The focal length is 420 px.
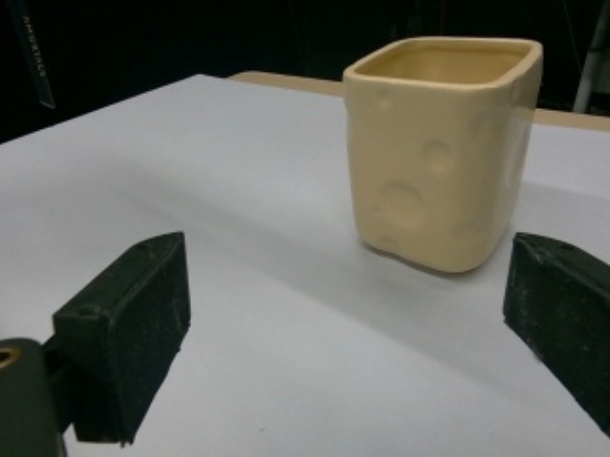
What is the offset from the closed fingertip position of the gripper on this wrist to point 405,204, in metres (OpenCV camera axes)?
(0.043, -0.021, 0.107)

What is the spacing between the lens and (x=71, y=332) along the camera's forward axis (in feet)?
0.21

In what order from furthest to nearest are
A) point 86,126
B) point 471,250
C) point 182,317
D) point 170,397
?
point 86,126
point 471,250
point 170,397
point 182,317

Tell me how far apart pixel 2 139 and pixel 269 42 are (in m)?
0.90

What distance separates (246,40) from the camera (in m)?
1.55

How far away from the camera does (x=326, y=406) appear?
0.603 ft

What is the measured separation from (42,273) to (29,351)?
10.63 inches

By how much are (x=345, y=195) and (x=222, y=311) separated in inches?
5.43

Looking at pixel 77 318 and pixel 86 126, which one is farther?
pixel 86 126

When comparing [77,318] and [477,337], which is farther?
[477,337]

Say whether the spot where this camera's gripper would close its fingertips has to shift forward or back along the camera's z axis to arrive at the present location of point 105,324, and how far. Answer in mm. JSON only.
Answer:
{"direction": "back", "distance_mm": 50}

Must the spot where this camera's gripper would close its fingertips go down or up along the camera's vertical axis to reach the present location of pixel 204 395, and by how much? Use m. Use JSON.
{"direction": "down", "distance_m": 0.071}

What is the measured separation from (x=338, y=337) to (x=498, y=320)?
0.08m

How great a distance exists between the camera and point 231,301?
9.62 inches

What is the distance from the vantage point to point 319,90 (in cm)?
60.8

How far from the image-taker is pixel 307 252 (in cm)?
27.2

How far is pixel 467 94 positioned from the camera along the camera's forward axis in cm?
17.1

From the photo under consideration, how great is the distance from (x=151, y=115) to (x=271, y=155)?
231 mm

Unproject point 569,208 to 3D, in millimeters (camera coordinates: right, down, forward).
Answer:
(178, -13, 276)

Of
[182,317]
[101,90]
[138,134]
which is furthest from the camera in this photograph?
[101,90]

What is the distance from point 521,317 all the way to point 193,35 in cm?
163.1

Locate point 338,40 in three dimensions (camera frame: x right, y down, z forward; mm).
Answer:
(131, -737, 1618)

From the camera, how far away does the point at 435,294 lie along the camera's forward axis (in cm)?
22.9

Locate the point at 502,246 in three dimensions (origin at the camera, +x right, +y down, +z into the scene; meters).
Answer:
(0.122, 0.011, 0.253)

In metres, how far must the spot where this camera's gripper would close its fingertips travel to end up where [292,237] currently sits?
0.18

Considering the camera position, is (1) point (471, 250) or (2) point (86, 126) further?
(2) point (86, 126)

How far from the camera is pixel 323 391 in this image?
0.623 feet
